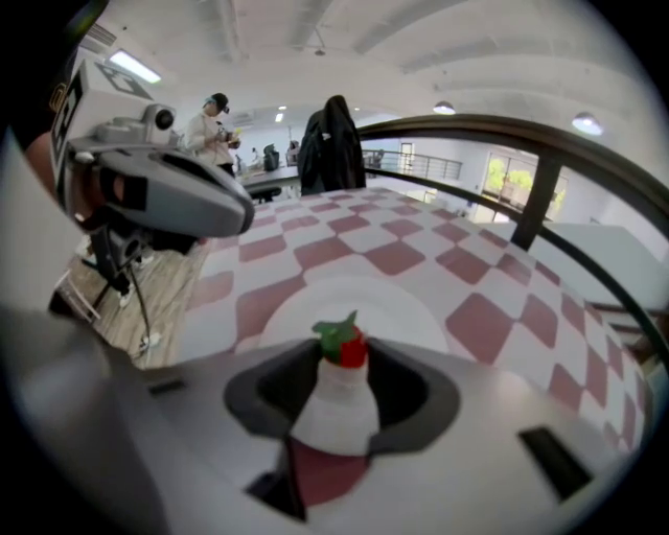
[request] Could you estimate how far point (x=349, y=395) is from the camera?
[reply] Around 97 millimetres
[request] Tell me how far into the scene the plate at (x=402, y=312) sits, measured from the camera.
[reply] Around 138 millimetres
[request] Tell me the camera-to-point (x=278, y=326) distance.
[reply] Around 127 millimetres
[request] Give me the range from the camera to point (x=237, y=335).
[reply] Around 126 millimetres
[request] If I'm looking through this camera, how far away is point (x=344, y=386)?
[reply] Around 96 millimetres
